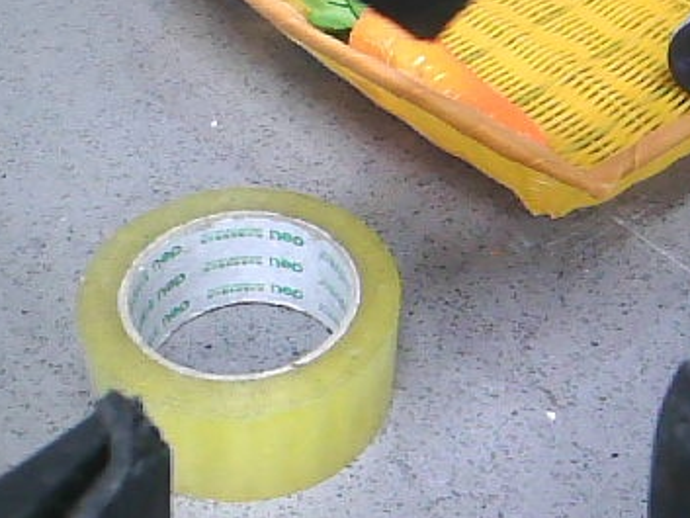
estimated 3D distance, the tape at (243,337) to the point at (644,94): 10.1 inches
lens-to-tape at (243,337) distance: 15.4 inches
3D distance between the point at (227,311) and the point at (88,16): 9.5 inches
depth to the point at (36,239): 16.8 inches
